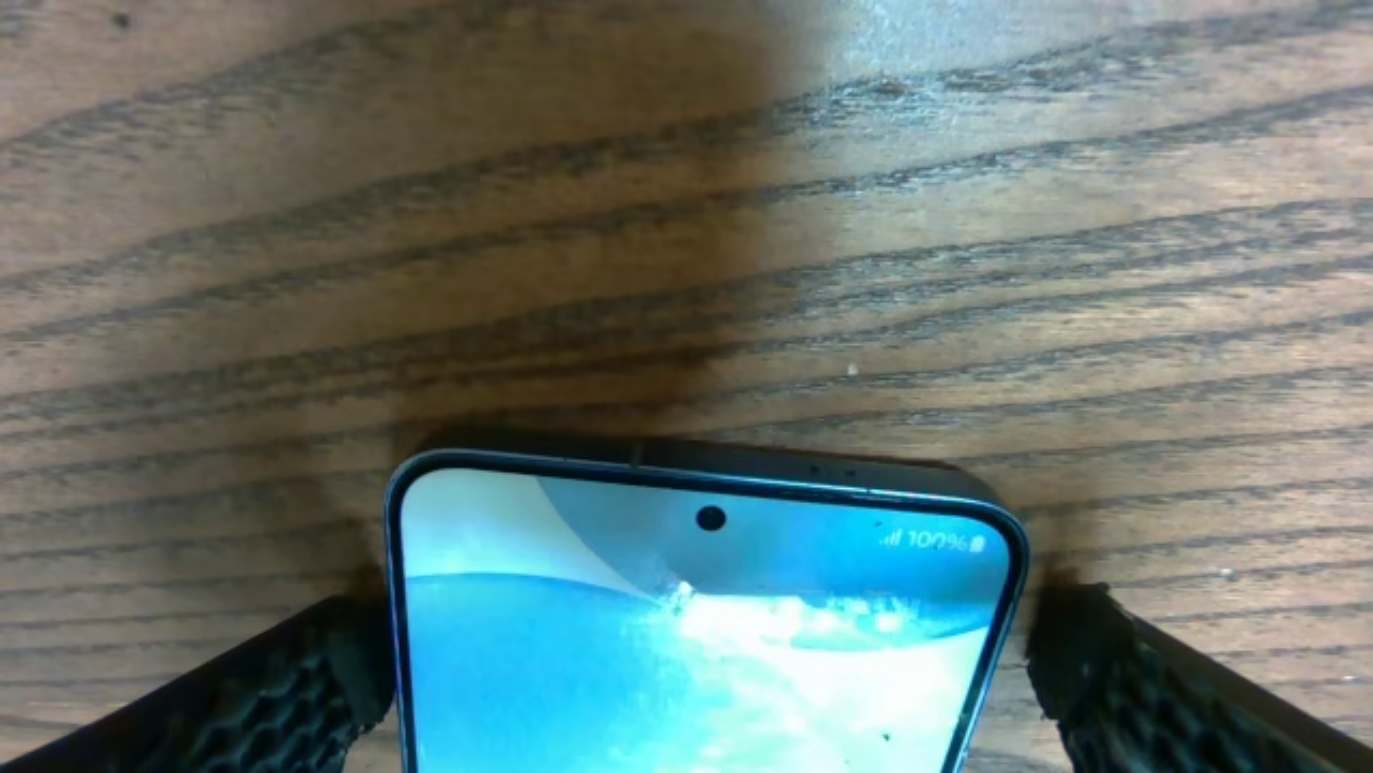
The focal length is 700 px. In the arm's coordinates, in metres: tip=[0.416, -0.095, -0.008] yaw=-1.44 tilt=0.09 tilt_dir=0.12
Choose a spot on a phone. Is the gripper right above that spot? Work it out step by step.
Phone: pixel (689, 608)
Going straight down, the gripper lands at: (681, 635)
Gap right in the image ≈ 0.001 m
Gap up in the image ≈ 0.008 m
Image right, in the arm's axes = (cos(yaw), sin(yaw)) = (cos(-1.44), sin(-1.44)) = (0.130, -0.991)
Image up, in the arm's axes = (-sin(yaw), cos(yaw)) = (0.991, 0.130)
Move = gap right × image right + gap up × image up = 0.001 × (0.130, -0.991) + 0.008 × (0.991, 0.130) = (0.008, 0.000) m
New position = tip + move = (0.416, -0.095) + (0.008, 0.000) = (0.424, -0.095) m
Length of the move = √(0.008² + 0.000²) = 0.008 m
Lined up (within 0.02 m)? 0.008 < 0.02, so yes
